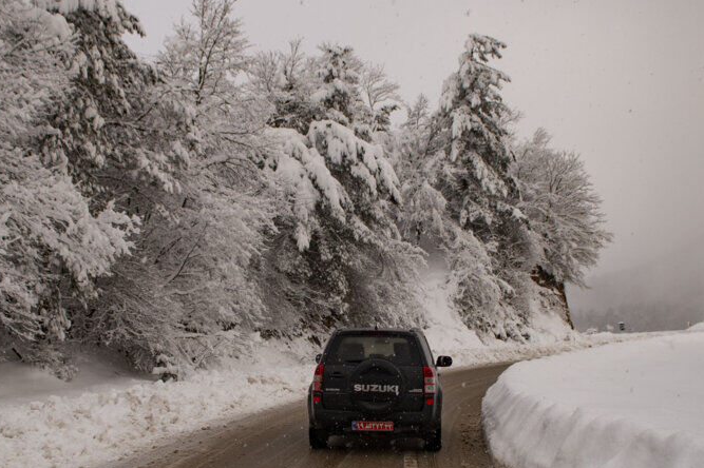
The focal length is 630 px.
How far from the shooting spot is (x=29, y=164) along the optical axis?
11566 millimetres

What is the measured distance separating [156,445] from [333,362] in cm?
278

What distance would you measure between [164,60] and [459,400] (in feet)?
40.9

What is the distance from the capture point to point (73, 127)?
13875 millimetres

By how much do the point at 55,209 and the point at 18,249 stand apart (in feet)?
4.98

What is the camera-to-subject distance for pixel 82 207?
11719 mm

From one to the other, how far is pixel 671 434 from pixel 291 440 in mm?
5695

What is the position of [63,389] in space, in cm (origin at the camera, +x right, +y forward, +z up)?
(-609, 1287, -331)

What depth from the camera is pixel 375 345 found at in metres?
9.12

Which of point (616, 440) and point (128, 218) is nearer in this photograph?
point (616, 440)

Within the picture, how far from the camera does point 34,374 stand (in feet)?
44.7

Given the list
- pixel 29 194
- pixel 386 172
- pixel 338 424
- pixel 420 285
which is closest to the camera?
pixel 338 424

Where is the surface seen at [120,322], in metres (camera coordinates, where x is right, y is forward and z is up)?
(-5.81, 15.51, -2.25)

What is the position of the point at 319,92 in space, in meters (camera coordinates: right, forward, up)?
(-1.34, 26.09, 5.64)

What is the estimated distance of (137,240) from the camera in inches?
642

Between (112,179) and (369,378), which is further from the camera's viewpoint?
(112,179)

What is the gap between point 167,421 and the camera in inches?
407

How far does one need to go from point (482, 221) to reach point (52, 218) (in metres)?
28.6

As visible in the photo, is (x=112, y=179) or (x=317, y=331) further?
(x=317, y=331)

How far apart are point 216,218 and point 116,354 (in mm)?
4902

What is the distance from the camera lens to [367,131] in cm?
2861

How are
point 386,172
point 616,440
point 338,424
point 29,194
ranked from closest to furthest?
point 616,440 → point 338,424 → point 29,194 → point 386,172

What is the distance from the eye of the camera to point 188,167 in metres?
16.6
